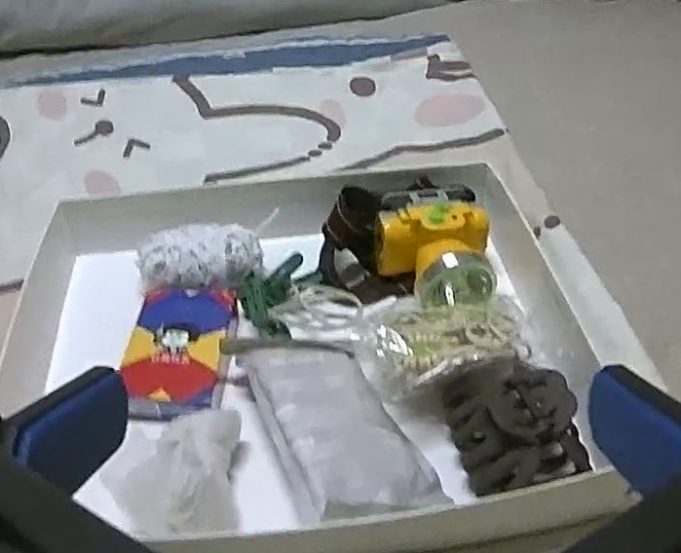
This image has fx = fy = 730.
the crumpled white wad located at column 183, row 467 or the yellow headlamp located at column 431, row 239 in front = crumpled white wad
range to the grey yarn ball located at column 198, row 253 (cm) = 45.6
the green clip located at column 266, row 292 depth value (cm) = 45.0
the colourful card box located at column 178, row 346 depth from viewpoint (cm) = 41.5
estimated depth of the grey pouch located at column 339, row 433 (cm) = 36.2
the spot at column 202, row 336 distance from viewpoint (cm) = 42.2
